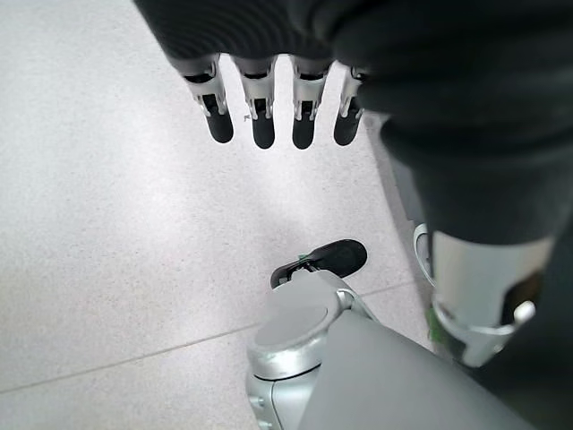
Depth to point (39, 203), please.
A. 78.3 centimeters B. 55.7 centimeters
B
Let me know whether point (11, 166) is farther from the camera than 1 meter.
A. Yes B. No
B
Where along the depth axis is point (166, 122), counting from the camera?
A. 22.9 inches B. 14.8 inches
A
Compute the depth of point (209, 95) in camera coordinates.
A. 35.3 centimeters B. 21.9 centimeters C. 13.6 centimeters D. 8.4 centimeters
C
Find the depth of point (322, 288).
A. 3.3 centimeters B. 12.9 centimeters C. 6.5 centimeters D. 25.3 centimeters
D
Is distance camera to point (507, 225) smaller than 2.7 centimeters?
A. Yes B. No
B
